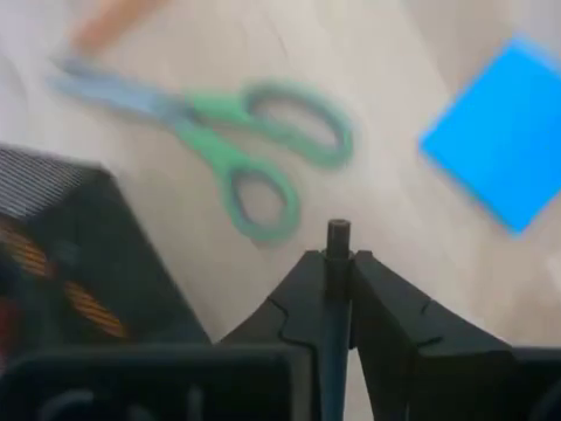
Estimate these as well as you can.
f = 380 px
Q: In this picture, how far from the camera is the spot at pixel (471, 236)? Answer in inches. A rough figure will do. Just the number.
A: 8
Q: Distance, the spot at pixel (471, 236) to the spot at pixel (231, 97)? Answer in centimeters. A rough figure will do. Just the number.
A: 16
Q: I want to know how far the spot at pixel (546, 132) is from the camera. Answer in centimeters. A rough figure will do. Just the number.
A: 19
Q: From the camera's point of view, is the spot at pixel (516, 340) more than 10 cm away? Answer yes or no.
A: Yes
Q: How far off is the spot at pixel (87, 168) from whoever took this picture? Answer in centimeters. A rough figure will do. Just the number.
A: 23
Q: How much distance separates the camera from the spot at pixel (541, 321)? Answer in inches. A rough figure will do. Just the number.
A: 8
